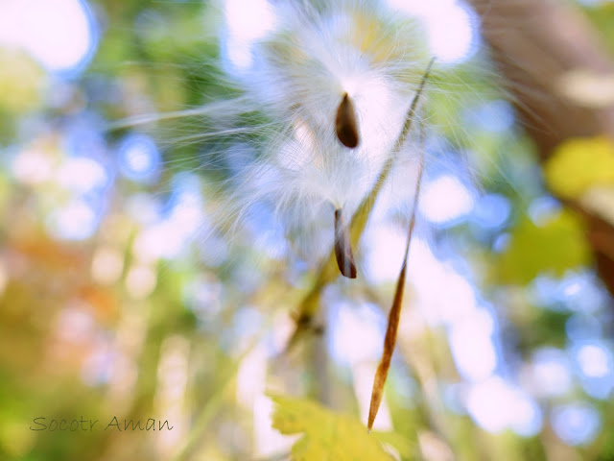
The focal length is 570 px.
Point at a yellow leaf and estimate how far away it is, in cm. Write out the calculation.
Pixel: (544, 249)
Endpoints: (498, 268), (583, 232)
Size in pixels = sqrt((583 - 498)^2 + (268 - 232)^2) = 92 px
Real size ≈ 2.2 cm
Distance from the camera = focal length * real size / size in pixels = 570 * 2.2 / 92 = 13.6 cm
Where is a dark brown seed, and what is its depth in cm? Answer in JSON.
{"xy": [343, 248], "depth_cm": 6.3}
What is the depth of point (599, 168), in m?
0.123
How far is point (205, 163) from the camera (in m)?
0.084
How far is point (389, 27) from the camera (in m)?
0.082
